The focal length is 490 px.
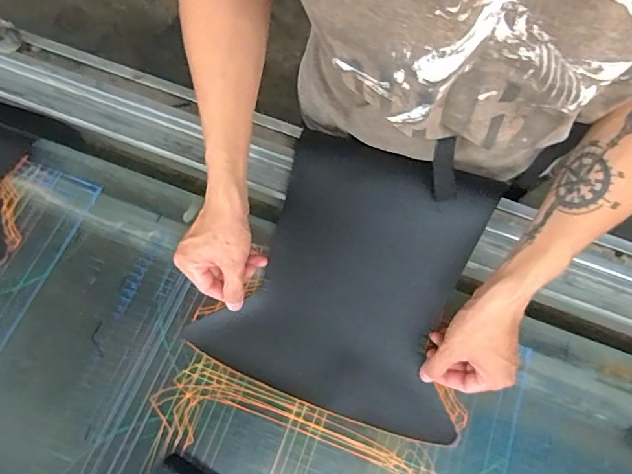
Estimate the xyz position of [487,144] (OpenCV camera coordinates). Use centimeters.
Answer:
(15.3, -8.2, 43.1)

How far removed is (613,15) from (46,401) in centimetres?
59.3

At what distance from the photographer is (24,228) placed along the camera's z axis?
593 millimetres

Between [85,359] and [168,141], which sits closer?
[85,359]

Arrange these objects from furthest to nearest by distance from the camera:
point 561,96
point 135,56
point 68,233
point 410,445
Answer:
point 135,56 → point 68,233 → point 410,445 → point 561,96

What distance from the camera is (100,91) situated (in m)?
0.65

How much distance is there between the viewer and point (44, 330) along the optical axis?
54.7 cm

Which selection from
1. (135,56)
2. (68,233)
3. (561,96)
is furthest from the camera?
(135,56)

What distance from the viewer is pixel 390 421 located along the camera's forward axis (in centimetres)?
52.8

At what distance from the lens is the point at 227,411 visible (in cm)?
52.5

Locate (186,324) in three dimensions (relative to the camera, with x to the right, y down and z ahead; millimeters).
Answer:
(-149, 100, 556)

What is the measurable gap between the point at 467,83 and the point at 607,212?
0.17m

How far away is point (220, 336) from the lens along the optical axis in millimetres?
557

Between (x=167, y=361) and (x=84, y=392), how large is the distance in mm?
91

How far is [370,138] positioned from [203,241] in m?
0.23

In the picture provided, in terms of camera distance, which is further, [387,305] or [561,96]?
[387,305]

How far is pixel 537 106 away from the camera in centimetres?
36.3

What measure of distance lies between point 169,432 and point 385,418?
9.10 inches

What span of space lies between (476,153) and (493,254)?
5.70 inches

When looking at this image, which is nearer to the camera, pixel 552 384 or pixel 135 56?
pixel 552 384

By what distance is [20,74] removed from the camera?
0.68 m

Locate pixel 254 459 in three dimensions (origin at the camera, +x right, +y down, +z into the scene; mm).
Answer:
(-65, 232, 508)

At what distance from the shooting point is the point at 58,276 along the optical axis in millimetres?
574
